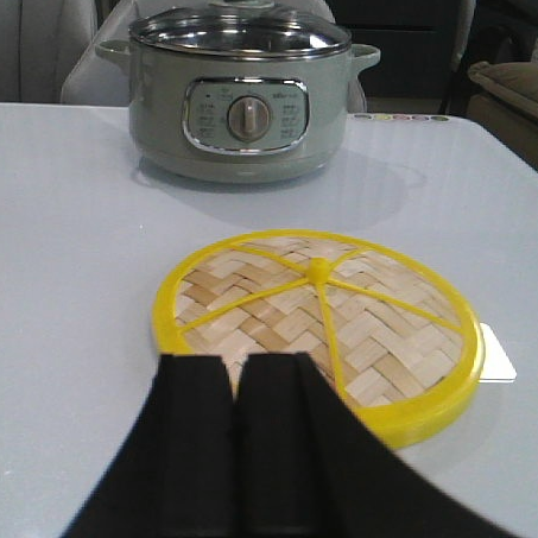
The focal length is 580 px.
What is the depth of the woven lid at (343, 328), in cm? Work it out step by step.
Real size ≈ 21.4 cm
Edges: (178, 266), (477, 380)
Size in pixels = √((477 - 178)² + (380 - 266)²) = 320 px
Depth = focal length · real size / size in pixels = 580 · 21.4 / 320 = 38.8 cm
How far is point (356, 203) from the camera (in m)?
0.596
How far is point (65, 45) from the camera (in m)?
1.329
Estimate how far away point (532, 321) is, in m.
0.429
